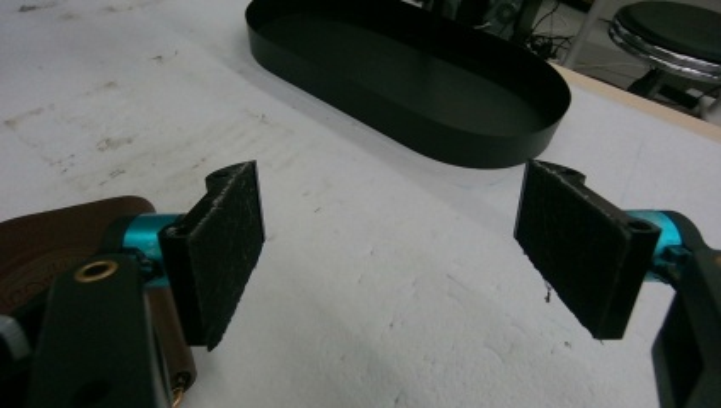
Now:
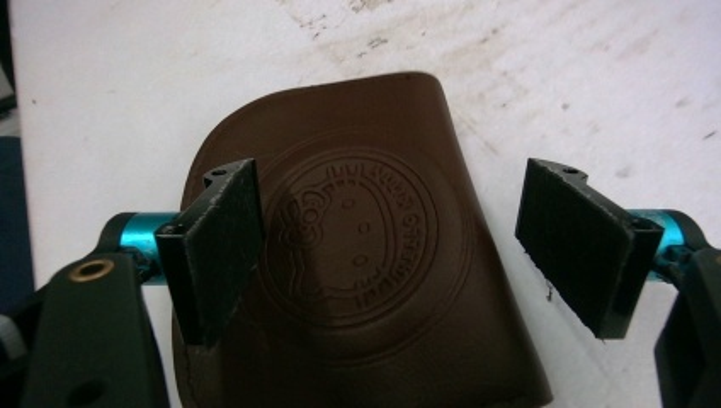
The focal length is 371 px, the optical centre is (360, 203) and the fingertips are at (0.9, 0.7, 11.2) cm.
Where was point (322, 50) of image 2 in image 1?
[69, 182]
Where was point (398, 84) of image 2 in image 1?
[114, 205]
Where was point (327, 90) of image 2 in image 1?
[66, 212]
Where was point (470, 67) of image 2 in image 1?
[184, 185]
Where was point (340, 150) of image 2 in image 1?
[66, 250]
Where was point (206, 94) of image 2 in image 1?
out of view
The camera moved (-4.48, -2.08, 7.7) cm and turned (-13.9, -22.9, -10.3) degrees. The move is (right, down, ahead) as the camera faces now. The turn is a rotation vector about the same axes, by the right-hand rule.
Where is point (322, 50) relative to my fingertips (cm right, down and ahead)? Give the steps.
Same point in image 1: (69, 182)
Lens distortion: small
Without the rotation = (69, 182) rotated by (13.9, 22.9, 10.3) degrees = (265, 68)
Disparity in x = 265 - 322 = -57 px
Pixels from centre = 265 - 360 = -95 px
Depth = (focal length × move right - pixels from centre × move ahead) / disparity = (371 × (-4.48) - (-95) × 7.7) / (-57) = (-1662.08 - (-731.5)) / (-57) = -930.58 / (-57) = 16.3 cm
Right of the camera = (x - centre x) × depth / focal length = (322 - 360) × 16.3 / 371 = -1.7 cm
Down from the camera = (y - centre y) × depth / focal length = (50 - 203) × 16.3 / 371 = -6.7 cm
From the fingertips = (right, down, depth) - fingertips = (-1.7, -6.7, 16.3) - (0.9, 0.7, 11.2) = (-2.6, -7.4, 5.1) cm
If I closed now, would that point be between the fingertips? no
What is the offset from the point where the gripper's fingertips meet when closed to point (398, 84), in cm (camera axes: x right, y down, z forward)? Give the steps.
Same point in image 1: (114, 205)
Lens distortion: small
Without the rotation = (114, 205) rotated by (13.9, 22.9, 10.3) degrees = (296, 92)
Disparity in x = 296 - 398 = -102 px
Pixels from centre = 296 - 360 = -64 px
Depth = (focal length × move right - pixels from centre × move ahead) / disparity = (371 × (-4.48) - (-64) × 7.7) / (-102) = (-1662.08 - (-492.8)) / (-102) = -1169.28 / (-102) = 11.5 cm
Right of the camera = (x - centre x) × depth / focal length = (398 - 360) × 11.5 / 371 = 1.2 cm
Down from the camera = (y - centre y) × depth / focal length = (84 - 203) × 11.5 / 371 = -3.7 cm
From the fingertips = (right, down, depth) - fingertips = (1.2, -3.7, 11.5) - (0.9, 0.7, 11.2) = (0.3, -4.4, 0.3) cm
If I closed now, would that point be between the fingertips? no
